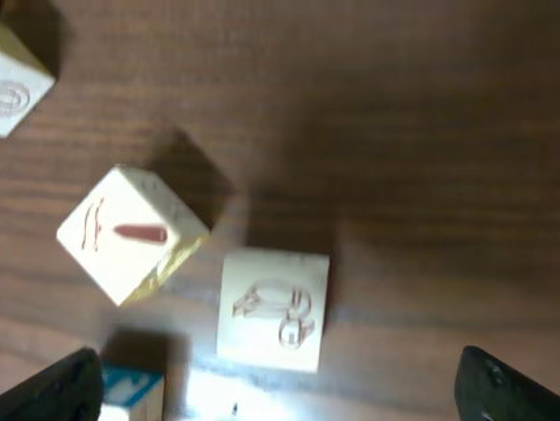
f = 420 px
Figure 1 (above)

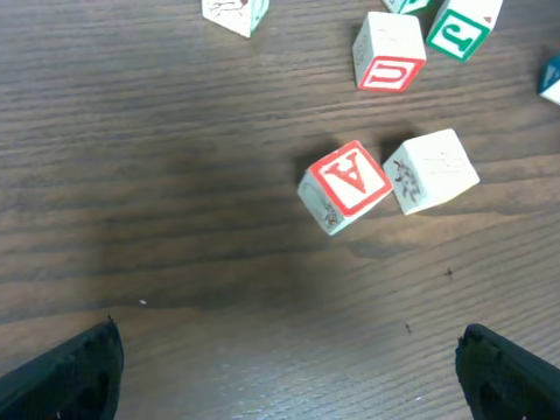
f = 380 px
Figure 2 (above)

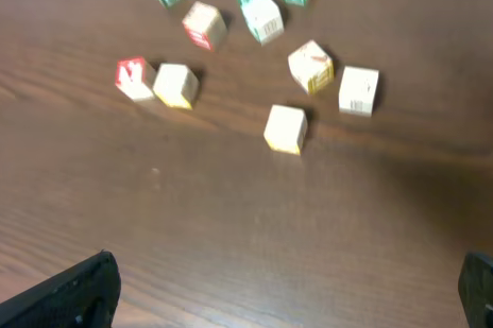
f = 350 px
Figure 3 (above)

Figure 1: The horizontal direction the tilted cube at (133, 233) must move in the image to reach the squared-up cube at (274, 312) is right.
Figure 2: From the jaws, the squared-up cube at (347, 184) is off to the right as seen in the photo.
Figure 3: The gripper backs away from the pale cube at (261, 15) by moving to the right.
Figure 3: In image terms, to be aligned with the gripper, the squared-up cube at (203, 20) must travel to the right.
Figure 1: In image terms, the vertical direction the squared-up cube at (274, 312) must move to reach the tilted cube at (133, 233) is up.
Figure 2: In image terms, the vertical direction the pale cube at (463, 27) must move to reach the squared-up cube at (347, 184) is down.
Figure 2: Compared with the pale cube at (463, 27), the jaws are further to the left in the image.
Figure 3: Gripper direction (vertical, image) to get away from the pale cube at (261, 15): down.
